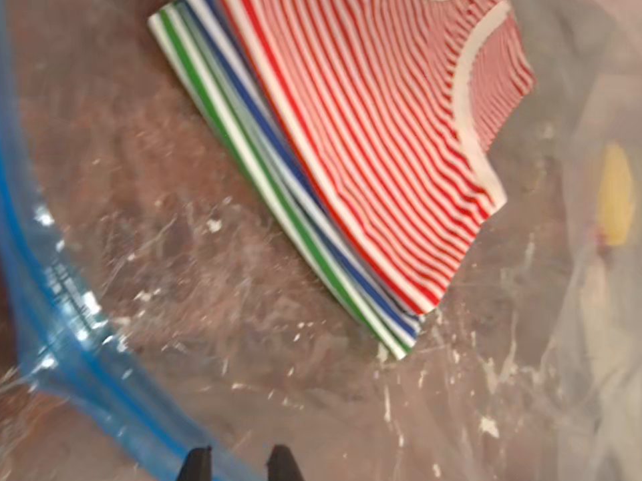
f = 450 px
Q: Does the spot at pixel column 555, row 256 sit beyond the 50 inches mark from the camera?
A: nope
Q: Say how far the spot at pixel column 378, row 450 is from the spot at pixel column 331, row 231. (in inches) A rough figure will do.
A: 5
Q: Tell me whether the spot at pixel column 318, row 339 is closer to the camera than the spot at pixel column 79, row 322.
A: nope
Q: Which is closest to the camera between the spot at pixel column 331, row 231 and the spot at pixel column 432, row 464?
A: spot at pixel column 331, row 231
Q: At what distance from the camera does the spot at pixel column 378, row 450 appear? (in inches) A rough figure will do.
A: 10
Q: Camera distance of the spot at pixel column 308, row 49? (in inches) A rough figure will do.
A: 8
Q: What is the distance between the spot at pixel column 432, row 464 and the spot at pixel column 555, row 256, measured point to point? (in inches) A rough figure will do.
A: 11
